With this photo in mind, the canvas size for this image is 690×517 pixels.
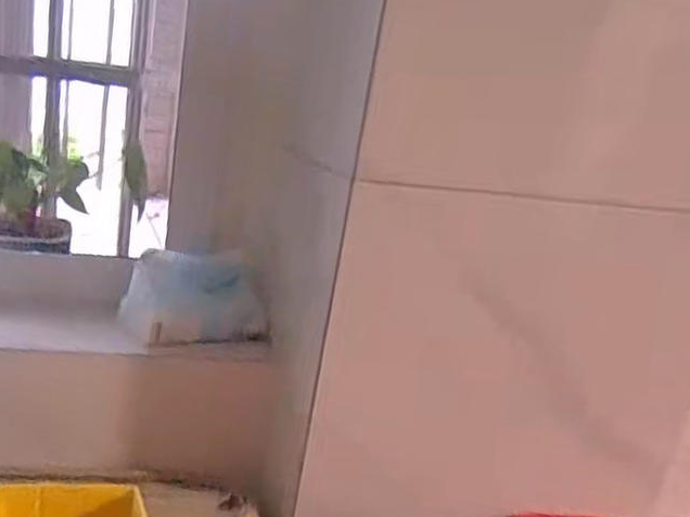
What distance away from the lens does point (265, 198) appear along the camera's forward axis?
749mm

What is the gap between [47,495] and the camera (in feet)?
1.717

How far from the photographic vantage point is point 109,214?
1.062 meters

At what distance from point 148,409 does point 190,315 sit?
10.0cm

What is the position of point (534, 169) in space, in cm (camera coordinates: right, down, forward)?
(16.0, -7.5, 71.6)

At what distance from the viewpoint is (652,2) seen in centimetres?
66.9

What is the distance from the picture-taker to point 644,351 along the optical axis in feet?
2.409

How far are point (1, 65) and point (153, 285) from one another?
50.9 cm

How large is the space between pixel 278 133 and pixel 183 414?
0.949 feet

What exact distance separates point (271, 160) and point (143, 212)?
377 mm

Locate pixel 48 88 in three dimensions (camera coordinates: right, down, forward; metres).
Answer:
(-0.422, -0.240, 1.016)

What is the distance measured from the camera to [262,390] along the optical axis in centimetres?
71.4

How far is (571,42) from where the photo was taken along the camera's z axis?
68.7 centimetres

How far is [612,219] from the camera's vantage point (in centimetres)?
71.3

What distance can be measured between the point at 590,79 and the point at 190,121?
0.367m

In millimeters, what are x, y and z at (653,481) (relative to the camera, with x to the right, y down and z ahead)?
(292, 221, 767)

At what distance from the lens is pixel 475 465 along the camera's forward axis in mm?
763

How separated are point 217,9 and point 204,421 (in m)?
0.404
